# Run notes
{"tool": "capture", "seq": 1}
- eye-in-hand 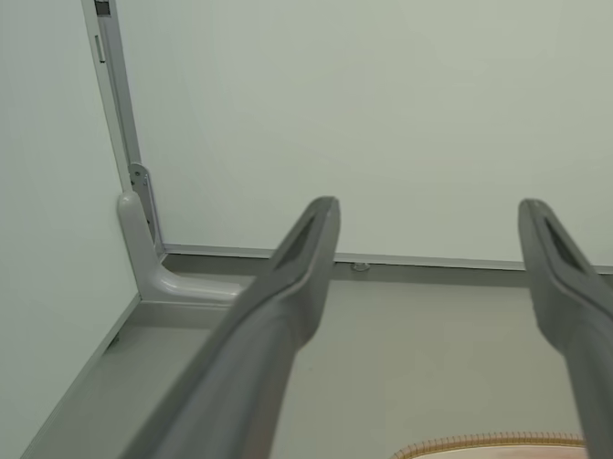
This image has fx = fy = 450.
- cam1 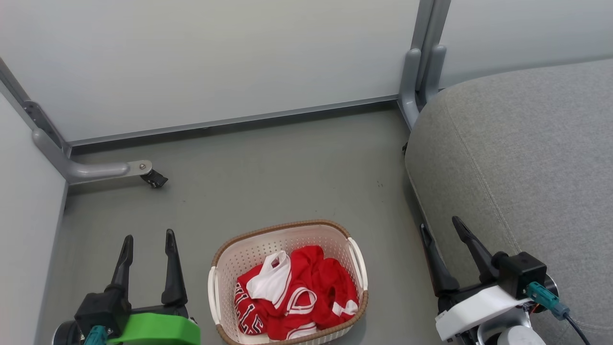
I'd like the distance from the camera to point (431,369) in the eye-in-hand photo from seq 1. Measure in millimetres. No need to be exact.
713
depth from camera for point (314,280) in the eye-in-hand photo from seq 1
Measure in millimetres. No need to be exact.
90
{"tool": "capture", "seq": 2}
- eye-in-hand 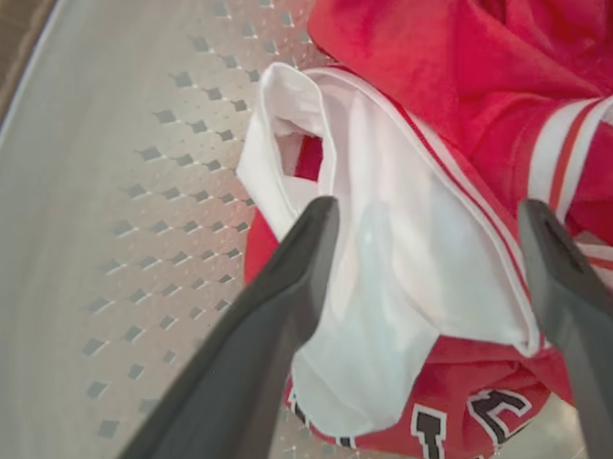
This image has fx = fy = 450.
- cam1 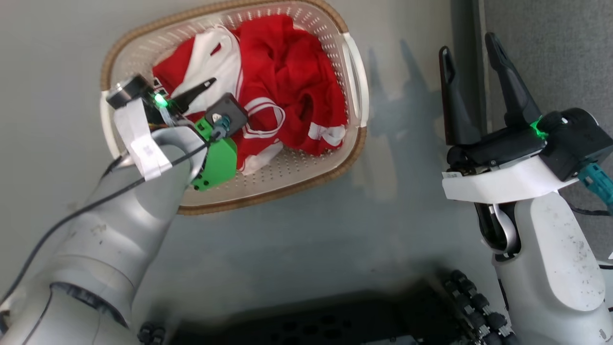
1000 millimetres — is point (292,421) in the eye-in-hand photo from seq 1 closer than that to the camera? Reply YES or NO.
YES.
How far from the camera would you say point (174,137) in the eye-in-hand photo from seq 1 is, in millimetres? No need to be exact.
769
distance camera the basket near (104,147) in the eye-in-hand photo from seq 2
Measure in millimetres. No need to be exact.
134
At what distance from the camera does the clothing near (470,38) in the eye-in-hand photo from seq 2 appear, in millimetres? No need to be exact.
132
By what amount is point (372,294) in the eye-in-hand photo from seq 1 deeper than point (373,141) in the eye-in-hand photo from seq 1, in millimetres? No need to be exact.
151
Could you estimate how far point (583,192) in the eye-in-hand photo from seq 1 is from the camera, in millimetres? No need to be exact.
708
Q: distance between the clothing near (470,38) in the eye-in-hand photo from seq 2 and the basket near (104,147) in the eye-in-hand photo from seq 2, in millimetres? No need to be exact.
112
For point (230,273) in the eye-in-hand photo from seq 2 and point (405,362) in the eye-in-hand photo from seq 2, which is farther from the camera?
point (230,273) in the eye-in-hand photo from seq 2
